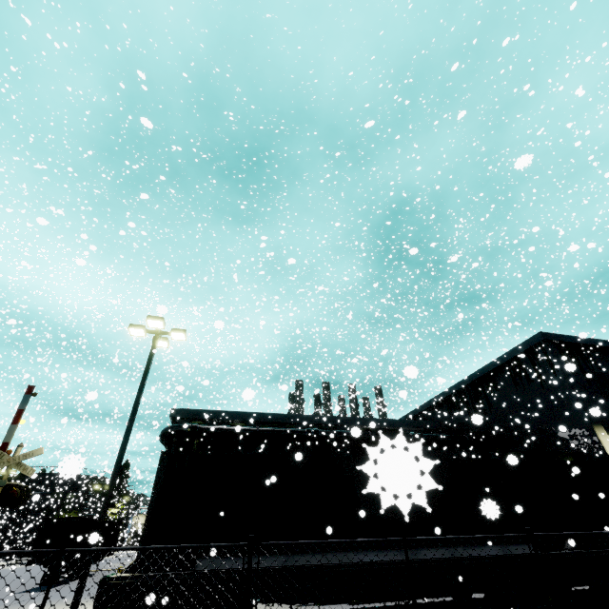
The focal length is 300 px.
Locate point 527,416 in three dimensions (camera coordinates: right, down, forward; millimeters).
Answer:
(20370, 10207, 27797)

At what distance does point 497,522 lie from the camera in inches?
382

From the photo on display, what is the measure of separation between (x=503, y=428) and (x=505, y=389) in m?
3.79

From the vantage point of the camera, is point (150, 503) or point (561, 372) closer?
point (150, 503)

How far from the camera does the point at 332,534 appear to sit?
27.9 feet

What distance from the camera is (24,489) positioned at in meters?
11.0

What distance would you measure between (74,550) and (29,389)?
13409 mm

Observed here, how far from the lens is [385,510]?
30.0 feet

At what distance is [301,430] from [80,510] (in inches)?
2281

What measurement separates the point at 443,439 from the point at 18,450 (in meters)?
30.1

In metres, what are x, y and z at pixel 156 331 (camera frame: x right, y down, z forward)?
(-6.80, 1.25, 13.98)

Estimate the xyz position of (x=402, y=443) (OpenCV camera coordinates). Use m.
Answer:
(0.21, 0.30, 0.66)

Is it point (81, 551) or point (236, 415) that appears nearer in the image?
point (81, 551)

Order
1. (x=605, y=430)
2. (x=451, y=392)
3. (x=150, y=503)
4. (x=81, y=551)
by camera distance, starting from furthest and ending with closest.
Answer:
1. (x=451, y=392)
2. (x=605, y=430)
3. (x=150, y=503)
4. (x=81, y=551)

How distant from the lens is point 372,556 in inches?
327

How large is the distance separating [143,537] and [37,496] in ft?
8.66

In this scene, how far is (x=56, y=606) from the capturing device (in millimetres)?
12352

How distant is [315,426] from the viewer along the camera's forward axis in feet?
90.8

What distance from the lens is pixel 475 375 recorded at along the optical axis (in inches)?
1294

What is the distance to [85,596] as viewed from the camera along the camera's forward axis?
1442 cm

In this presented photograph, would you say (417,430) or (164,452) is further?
(417,430)

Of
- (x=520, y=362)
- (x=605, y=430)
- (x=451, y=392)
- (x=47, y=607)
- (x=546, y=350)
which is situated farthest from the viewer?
(x=451, y=392)

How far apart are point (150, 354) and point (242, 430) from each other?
551 inches
